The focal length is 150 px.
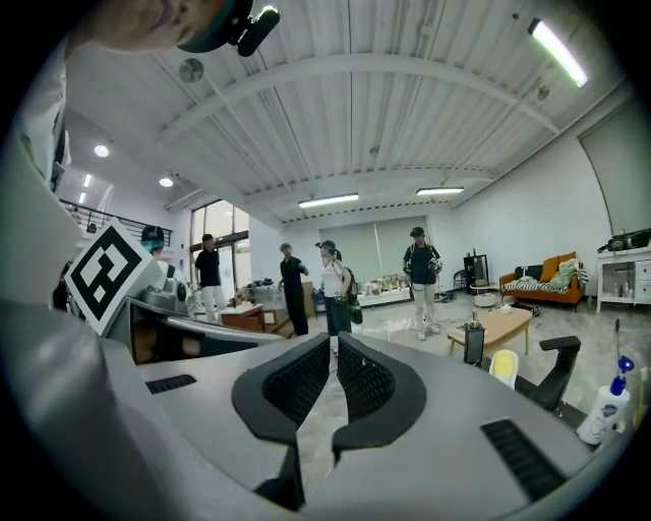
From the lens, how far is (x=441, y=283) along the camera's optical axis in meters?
3.819

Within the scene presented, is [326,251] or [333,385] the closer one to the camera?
[333,385]

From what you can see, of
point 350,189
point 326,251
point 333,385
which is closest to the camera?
point 333,385

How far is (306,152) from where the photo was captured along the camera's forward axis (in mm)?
1879

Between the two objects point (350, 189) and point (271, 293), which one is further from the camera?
point (271, 293)

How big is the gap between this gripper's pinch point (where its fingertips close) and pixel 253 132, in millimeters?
2190

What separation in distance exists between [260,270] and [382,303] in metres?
3.661

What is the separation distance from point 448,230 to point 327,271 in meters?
4.165

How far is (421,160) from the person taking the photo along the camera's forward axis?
2149mm

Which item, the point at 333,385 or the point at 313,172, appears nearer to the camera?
the point at 333,385

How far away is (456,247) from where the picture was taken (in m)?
3.796

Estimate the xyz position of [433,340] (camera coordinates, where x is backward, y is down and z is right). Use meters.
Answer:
(-1.740, 1.119, 1.416)

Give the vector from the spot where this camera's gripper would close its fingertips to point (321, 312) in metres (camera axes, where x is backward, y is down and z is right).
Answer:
(-4.010, 1.435, -0.241)

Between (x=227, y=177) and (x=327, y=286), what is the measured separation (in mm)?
2341

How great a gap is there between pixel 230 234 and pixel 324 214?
3497mm

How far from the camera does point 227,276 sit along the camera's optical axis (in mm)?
4623

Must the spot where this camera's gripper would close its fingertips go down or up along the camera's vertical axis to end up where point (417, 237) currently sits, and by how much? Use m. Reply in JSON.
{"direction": "up", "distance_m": 0.353}

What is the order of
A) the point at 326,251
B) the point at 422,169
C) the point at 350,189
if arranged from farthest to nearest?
1. the point at 350,189
2. the point at 422,169
3. the point at 326,251

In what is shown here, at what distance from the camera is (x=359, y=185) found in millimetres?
2909

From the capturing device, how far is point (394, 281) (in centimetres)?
428.3

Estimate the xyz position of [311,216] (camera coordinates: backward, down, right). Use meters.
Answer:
(-4.257, -1.224, -0.544)

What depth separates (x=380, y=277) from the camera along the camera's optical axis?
4322 millimetres

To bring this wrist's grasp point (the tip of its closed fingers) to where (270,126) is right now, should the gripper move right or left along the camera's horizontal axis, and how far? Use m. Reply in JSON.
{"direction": "left", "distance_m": 0.688}

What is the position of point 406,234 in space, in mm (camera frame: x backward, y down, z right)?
(-4266, -733, 2238)

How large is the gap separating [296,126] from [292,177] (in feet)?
3.398

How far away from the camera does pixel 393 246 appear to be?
14.143 feet

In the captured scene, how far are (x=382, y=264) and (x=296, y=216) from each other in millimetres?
2804
